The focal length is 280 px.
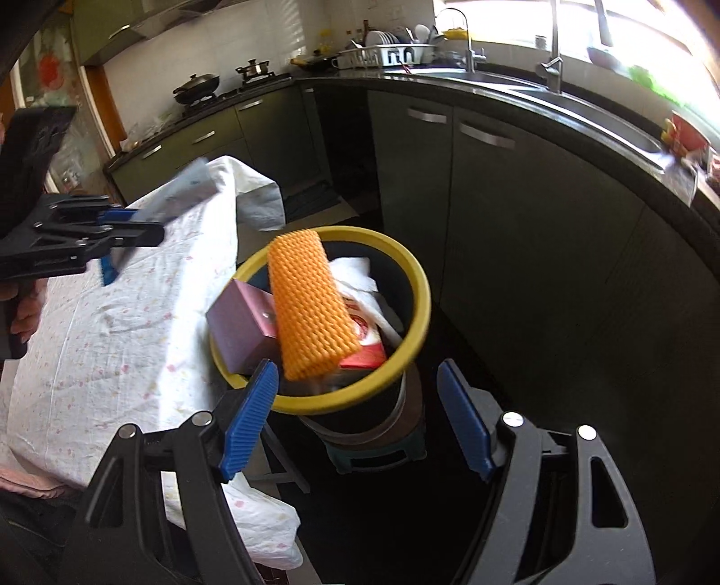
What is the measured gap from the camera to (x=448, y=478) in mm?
628

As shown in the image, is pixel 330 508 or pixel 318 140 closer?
pixel 330 508

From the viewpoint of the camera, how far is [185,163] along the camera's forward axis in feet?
4.15

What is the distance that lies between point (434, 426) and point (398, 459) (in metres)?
0.16

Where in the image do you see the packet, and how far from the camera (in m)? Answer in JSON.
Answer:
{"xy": [180, 193], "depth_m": 0.172}

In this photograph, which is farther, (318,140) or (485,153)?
(318,140)

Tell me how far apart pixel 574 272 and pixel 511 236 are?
152 millimetres

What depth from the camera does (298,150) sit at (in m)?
1.52

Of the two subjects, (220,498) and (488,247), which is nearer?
(220,498)

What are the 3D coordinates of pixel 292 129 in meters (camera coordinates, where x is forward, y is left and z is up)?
(1.416, 0.385, 0.988)

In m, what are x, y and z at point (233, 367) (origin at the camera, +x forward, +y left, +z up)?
(0.221, 0.108, -0.064)

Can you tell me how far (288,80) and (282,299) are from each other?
158.8 centimetres

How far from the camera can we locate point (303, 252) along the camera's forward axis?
25.5 cm

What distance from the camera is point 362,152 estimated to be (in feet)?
3.12

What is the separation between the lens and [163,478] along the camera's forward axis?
0.439 ft

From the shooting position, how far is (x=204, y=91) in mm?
1153

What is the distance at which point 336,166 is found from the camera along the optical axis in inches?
51.97

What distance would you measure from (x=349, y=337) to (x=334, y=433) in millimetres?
287
